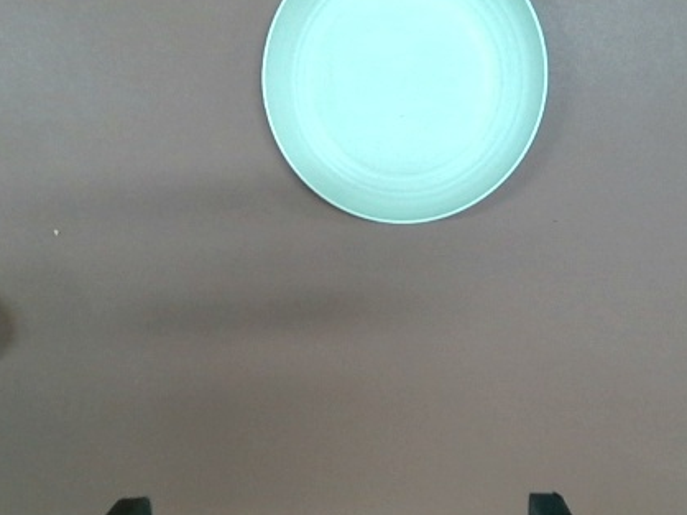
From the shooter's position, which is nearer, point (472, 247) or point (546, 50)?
point (546, 50)

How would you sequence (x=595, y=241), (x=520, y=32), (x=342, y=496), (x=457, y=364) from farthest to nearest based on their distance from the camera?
1. (x=342, y=496)
2. (x=457, y=364)
3. (x=595, y=241)
4. (x=520, y=32)

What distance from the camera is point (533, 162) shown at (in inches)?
20.74

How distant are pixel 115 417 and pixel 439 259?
35.6cm

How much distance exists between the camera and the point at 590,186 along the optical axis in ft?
1.723

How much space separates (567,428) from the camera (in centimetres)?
58.0

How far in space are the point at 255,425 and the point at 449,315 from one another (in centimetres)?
21.9

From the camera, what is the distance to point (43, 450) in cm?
65.9

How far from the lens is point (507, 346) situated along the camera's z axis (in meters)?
0.568

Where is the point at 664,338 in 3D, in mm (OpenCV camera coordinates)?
(287, 72, 547)

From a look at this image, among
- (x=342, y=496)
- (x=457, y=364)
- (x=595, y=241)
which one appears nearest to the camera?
(x=595, y=241)

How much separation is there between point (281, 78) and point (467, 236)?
0.670ft

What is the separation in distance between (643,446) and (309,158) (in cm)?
40.5

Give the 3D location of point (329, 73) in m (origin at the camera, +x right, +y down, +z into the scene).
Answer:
(-0.011, -0.151, 0.528)

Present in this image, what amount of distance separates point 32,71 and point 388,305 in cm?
36.9

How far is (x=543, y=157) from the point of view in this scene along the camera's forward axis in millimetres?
525

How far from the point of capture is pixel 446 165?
53.1 cm

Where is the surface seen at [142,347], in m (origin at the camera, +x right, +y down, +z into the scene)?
(-0.191, 0.087, 0.617)

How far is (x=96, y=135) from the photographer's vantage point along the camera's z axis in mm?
572

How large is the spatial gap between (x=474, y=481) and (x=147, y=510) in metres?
0.511

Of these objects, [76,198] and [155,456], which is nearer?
[76,198]

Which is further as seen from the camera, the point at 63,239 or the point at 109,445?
the point at 109,445

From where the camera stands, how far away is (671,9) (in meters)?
0.485
